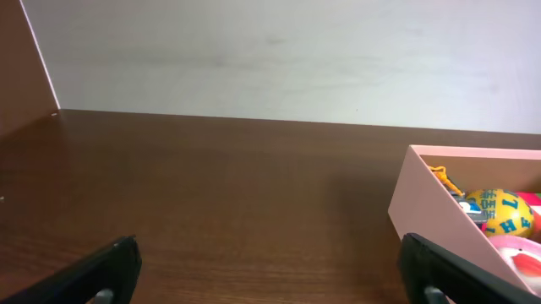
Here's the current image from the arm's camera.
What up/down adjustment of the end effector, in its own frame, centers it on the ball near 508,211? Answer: 10.9 cm down.
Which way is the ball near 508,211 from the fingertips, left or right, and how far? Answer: 24.9 cm right.
